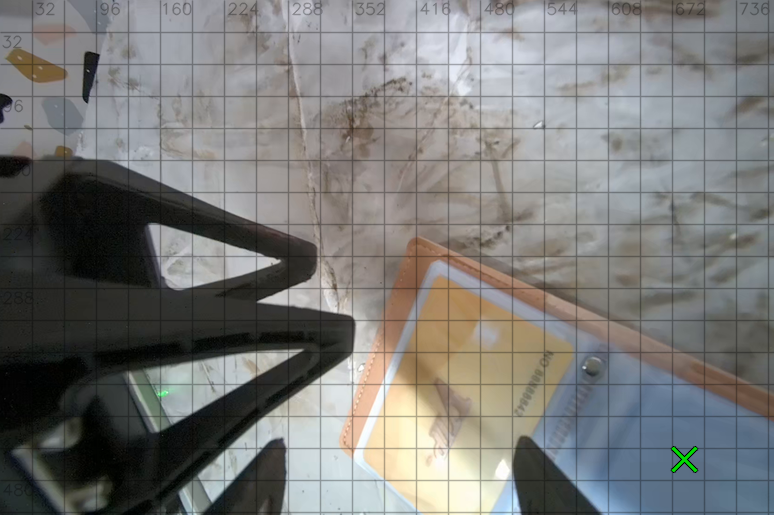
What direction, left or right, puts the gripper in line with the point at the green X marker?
right

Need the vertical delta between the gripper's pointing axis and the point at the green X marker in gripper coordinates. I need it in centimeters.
You need 0.3 cm down.

